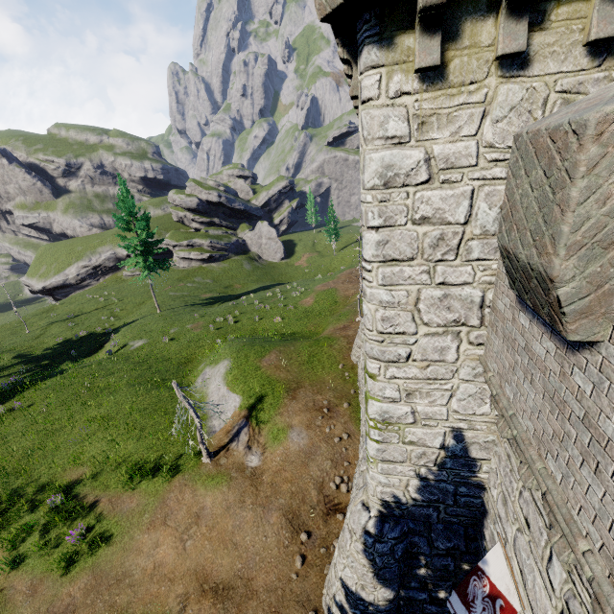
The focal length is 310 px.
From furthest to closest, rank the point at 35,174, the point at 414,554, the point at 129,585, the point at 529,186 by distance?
the point at 35,174, the point at 129,585, the point at 414,554, the point at 529,186

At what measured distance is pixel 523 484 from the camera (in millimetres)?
5277

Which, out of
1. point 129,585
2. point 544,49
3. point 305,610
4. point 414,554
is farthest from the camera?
point 129,585

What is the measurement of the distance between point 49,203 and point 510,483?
300 feet

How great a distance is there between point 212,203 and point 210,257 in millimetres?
12759

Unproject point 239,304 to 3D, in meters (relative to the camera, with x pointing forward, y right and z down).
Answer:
(35.81, -7.89, -0.28)

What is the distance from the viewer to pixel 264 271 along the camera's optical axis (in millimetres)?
60312

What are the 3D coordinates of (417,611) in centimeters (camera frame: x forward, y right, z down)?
(838, 302, 831)

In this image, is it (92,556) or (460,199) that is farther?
(92,556)

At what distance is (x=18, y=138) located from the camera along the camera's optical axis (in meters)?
70.6

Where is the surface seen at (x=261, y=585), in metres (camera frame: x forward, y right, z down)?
(10.22, -1.52, 9.28)

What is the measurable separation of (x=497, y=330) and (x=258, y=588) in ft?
37.1

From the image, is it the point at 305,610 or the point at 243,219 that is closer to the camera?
the point at 305,610

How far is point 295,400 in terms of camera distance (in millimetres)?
15805

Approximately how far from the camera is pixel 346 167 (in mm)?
79750

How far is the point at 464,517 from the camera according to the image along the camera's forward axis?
7641 mm

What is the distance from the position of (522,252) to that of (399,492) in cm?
700

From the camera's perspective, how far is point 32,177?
6544 centimetres

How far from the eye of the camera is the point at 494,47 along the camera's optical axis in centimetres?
401

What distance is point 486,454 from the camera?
6711 mm

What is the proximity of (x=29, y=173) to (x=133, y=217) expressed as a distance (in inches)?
2107

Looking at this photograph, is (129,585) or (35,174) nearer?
(129,585)

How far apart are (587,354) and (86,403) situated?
24.6 metres
